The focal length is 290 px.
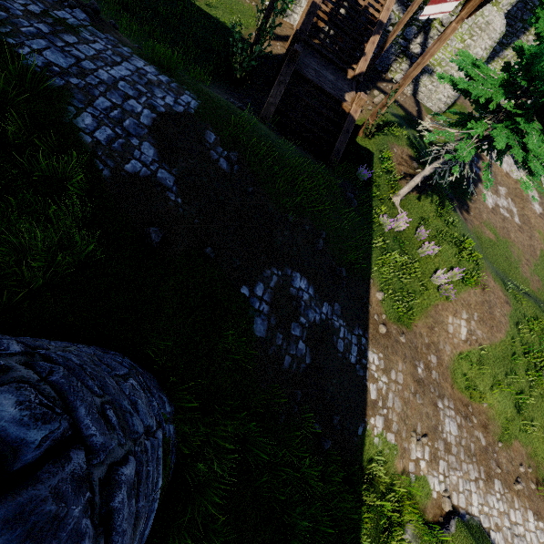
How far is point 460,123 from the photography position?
11.4 metres

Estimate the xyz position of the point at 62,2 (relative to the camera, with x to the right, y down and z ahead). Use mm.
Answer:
(-4555, -5868, 6120)

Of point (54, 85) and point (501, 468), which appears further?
point (501, 468)

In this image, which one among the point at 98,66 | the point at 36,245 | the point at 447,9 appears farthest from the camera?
the point at 447,9

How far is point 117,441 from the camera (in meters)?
1.97

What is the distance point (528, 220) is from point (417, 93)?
486 inches

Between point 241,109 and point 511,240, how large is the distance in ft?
65.4

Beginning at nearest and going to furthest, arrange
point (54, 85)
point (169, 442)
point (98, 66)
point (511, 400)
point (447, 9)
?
point (169, 442) → point (54, 85) → point (98, 66) → point (447, 9) → point (511, 400)

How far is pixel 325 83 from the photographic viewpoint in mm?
11518

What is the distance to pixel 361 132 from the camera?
13.4 m

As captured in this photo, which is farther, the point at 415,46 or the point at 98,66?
the point at 415,46

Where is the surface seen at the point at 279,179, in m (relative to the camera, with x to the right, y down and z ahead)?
(0.19, -2.50, 7.78)

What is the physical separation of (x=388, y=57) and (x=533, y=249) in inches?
647

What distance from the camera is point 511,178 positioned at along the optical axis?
23.4 m

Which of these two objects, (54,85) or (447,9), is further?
(447,9)

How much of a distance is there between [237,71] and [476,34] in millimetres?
17945

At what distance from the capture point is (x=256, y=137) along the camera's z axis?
26.1ft

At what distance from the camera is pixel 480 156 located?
2230 centimetres

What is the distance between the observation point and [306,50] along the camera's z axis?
473 inches

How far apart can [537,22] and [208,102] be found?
9.80m

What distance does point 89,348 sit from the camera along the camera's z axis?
3389 mm

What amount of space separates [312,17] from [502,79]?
779cm

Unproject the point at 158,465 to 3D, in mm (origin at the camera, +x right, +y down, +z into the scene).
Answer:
(-1182, 1997, 3032)
